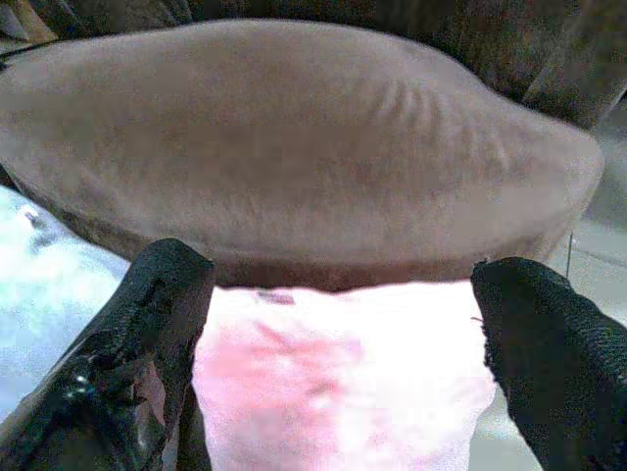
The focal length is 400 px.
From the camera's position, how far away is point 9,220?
1.107 ft

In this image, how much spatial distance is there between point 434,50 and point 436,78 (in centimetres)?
14.7

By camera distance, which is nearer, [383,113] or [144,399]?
[144,399]

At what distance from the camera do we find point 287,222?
1.023 feet

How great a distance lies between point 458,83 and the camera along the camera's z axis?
466 millimetres

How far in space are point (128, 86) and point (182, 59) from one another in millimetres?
72

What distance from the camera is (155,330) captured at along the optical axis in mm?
66

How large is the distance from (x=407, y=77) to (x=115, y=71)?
0.323 m

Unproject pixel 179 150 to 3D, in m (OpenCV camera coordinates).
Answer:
(-0.116, -0.070, 0.345)

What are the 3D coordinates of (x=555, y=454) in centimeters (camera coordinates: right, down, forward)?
(4.3, 3.9, 6.9)

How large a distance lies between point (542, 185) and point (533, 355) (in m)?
0.334

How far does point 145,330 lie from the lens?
0.211 feet

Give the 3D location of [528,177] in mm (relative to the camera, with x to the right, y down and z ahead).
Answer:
(196, -49, 359)

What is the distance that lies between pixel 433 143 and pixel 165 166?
0.781 feet

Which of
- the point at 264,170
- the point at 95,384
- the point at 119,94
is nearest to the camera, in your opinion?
the point at 95,384

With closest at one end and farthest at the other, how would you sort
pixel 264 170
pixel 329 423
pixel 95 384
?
pixel 95 384 → pixel 329 423 → pixel 264 170

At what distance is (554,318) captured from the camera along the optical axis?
7.2 centimetres

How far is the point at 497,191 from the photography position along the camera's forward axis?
13.51 inches

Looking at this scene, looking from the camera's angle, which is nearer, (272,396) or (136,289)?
(136,289)

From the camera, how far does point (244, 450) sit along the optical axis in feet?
0.945

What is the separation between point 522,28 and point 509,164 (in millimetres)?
180

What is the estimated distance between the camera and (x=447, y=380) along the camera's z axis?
0.890 ft
